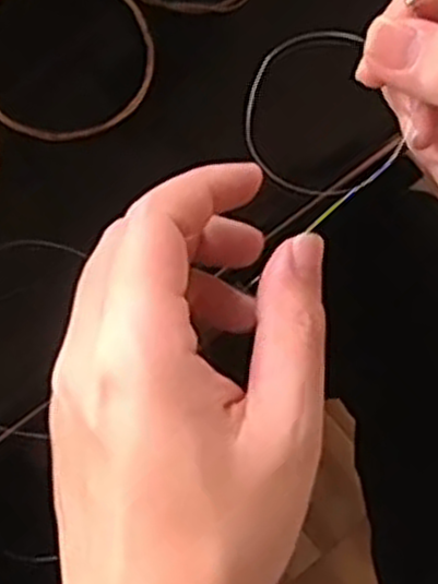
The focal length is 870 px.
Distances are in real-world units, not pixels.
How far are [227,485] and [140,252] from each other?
0.063 meters

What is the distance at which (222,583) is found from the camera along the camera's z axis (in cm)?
21.8

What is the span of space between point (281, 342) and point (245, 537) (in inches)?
2.04

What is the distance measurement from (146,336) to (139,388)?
1.3cm

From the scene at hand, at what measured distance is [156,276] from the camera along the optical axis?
22.6cm

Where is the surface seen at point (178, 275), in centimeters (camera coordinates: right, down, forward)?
(-1.1, -0.5, 23.3)

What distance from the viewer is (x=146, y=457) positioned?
0.218 m

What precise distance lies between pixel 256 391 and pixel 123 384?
0.037 m

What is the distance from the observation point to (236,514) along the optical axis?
0.220 m

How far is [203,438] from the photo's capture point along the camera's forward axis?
0.722 ft

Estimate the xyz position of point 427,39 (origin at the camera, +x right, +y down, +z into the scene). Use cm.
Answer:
(5.6, -6.8, 23.1)

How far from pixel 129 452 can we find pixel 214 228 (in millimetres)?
81

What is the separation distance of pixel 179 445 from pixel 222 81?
0.315m

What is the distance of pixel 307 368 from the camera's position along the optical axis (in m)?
0.235

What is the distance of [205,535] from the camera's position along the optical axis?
21.7 cm

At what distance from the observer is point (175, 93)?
49.5 centimetres

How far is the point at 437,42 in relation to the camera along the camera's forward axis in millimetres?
230

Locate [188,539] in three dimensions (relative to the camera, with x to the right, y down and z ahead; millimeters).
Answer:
(-8, 61, 217)
